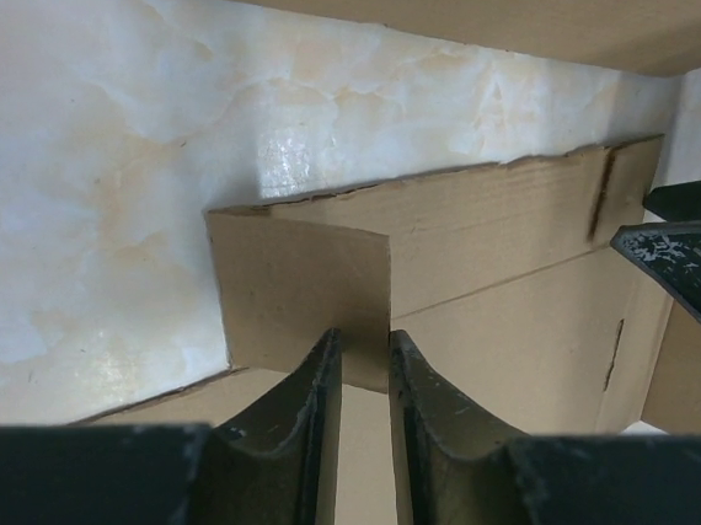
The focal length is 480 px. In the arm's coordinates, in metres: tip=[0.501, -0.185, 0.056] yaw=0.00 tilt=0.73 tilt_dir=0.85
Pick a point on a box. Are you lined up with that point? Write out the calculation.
Box: at (658, 30)
Going straight down, the gripper lands at: (370, 341)
Gap right in the image ≈ 0.121 m
Gap up in the image ≈ 0.094 m
Image right, in the arm's axes = (cos(yaw), sin(yaw)) = (cos(0.00), sin(0.00)) = (1.000, 0.000)
Image up, in the arm's axes = (-sin(yaw), cos(yaw)) = (0.000, 1.000)
Move = gap right × image right + gap up × image up = 0.121 × (1.000, 0.000) + 0.094 × (0.000, 1.000) = (0.121, 0.094) m
Goal = tip + move = (0.501, -0.185) + (0.121, 0.094) = (0.622, -0.091) m
Length of the move = √(0.121² + 0.094²) = 0.153 m
Lined up (within 0.02 m)? 0.153 ≥ 0.02, so no
